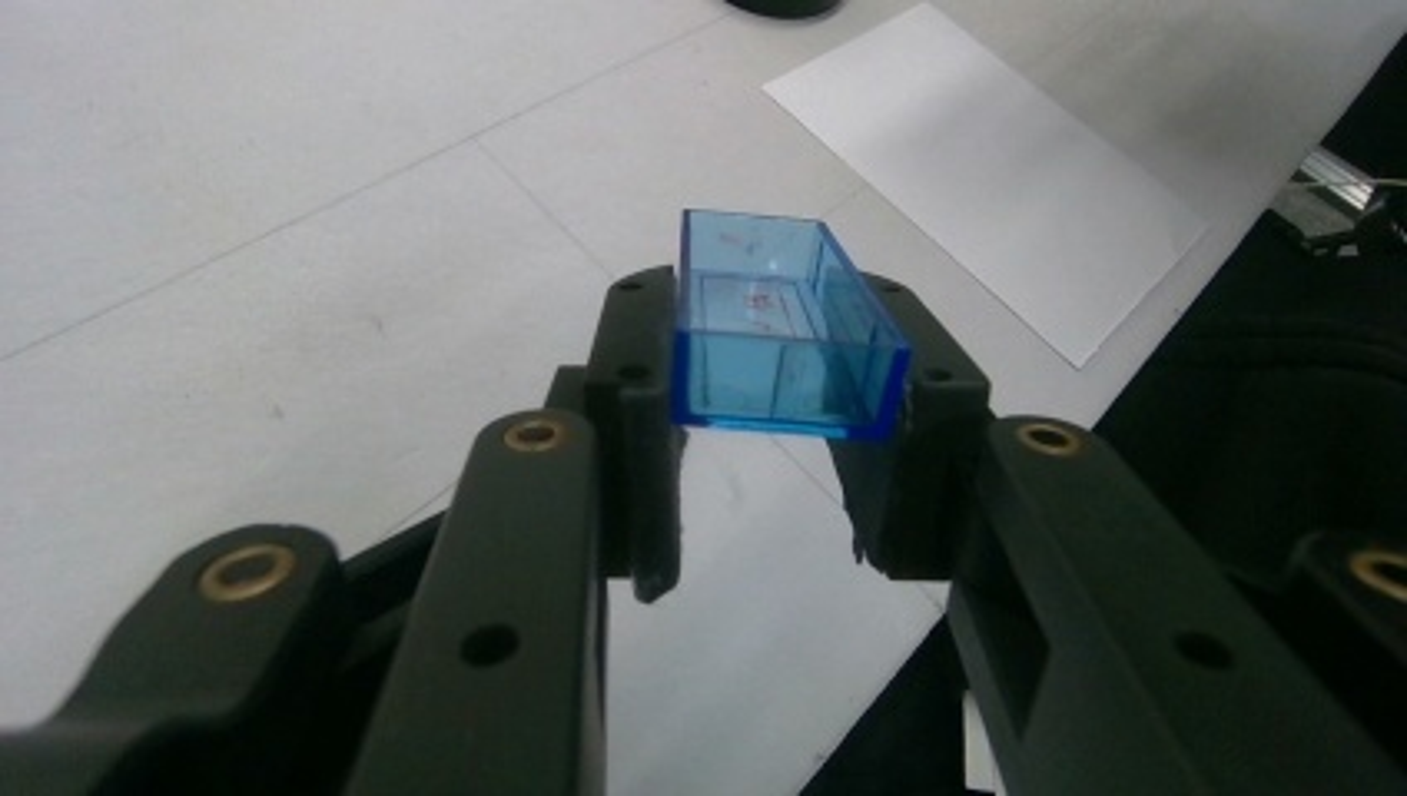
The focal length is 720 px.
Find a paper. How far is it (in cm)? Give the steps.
Pixel: (1063, 223)
Edge pixels: (855, 41), (1142, 297)
Apparent size = sqrt((1142 - 855)**2 + (297 - 41)**2) = 385 px
Real size ~ 14.8 cm
Depth = focal length * real size / apparent size = 720 * 14.8 / 385 = 27.7 cm
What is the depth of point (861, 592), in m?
0.186
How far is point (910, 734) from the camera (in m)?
0.174
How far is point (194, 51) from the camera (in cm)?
22.3
